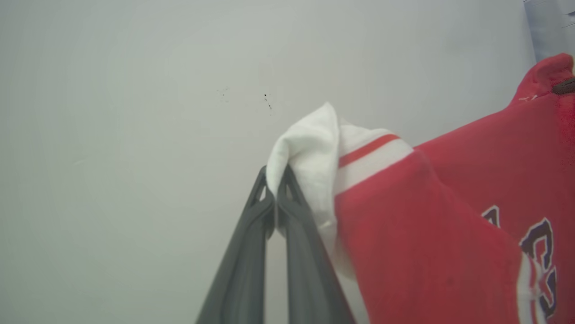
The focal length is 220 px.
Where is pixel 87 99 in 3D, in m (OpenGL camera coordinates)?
(-0.362, 0.102, -0.393)

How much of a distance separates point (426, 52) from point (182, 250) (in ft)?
2.213

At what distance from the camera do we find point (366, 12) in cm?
45.6

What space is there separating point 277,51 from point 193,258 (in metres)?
0.459

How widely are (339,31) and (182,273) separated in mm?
595

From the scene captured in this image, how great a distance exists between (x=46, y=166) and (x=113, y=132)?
0.131 meters

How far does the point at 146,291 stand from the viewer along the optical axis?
43.1 cm

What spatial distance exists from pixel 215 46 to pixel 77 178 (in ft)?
1.191

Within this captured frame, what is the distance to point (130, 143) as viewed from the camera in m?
0.427

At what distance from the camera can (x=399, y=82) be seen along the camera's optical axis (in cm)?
47.5

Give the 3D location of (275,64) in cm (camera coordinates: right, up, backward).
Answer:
(-1.9, 18.1, -44.1)

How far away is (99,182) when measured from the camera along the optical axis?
0.412m

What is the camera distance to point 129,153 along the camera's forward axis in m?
0.426

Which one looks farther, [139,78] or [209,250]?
[209,250]

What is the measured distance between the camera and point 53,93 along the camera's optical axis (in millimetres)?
372

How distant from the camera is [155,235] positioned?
1.431ft

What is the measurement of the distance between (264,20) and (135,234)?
1.621 ft

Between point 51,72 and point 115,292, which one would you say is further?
point 115,292

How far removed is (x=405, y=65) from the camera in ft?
1.559

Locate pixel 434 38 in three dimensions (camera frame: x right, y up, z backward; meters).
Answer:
(0.333, 0.260, -0.479)

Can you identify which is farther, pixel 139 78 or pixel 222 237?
pixel 222 237
